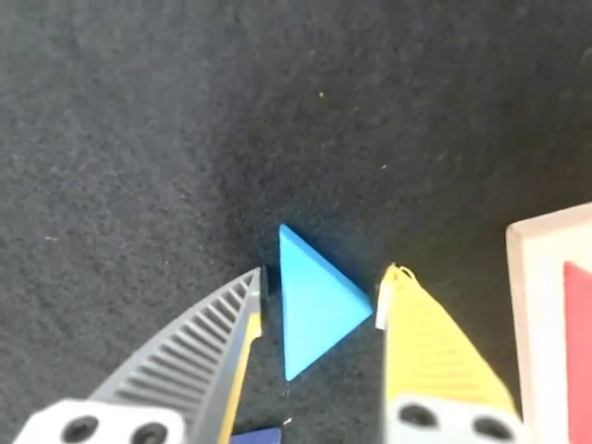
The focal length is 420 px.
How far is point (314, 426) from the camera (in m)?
0.096
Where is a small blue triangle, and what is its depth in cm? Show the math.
Position in the image: (324, 302)
Opposite edges: (283, 303), (368, 299)
Span in the image = sqrt((368 - 283)^2 + (303 - 299)^2) = 85 px
Physical span ≈ 1.6 cm
Depth = focal length * physical span / span in the image = 420 * 1.6 / 85 = 7.9 cm
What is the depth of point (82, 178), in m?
0.073
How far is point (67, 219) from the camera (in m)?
0.076
